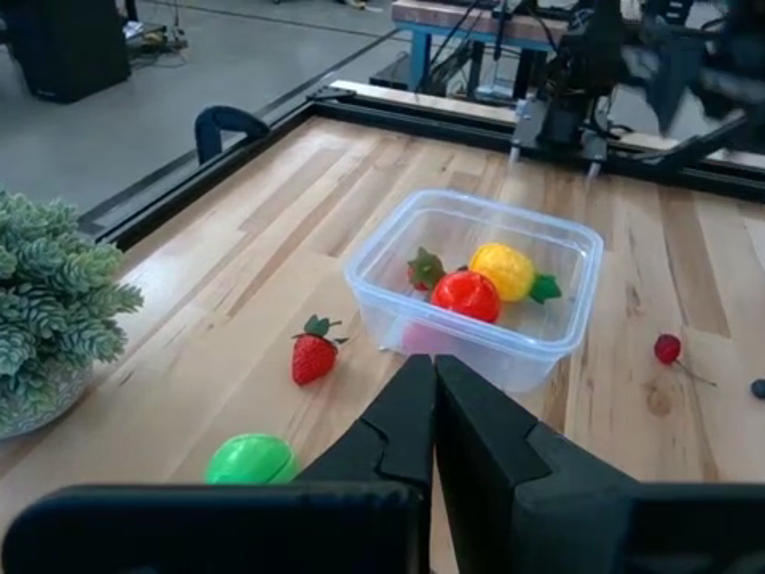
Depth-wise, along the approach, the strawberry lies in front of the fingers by 9.1 inches.
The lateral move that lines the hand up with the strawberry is 2.7 inches left.
